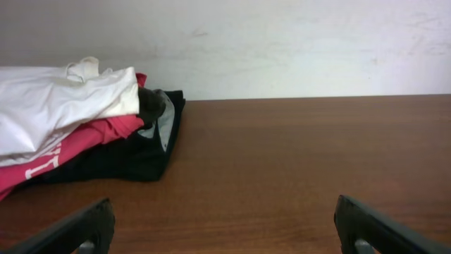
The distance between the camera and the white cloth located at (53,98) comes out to 0.300 metres.
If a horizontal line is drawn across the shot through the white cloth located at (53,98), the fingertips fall below it.
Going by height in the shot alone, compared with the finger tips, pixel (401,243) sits lower.
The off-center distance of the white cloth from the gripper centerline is 0.228 metres left.
